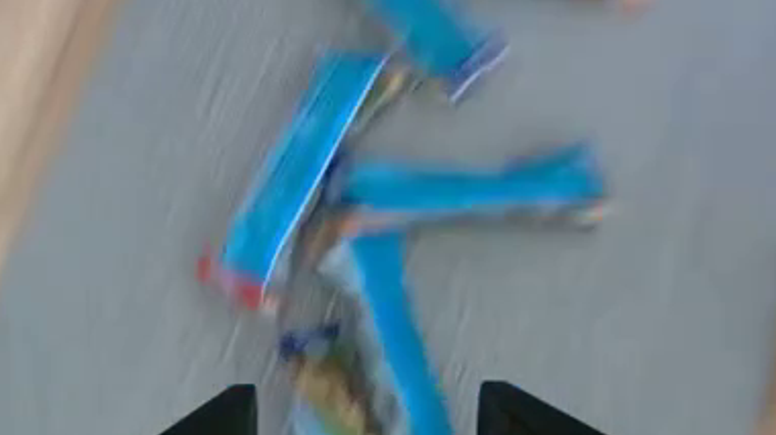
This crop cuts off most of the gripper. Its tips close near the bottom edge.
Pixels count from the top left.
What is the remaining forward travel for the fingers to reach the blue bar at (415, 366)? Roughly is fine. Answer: around 17 centimeters
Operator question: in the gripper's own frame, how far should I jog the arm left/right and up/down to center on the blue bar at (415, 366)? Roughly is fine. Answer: 3 centimeters to the right, 7 centimeters down
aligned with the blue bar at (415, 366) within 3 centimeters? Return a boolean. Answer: false
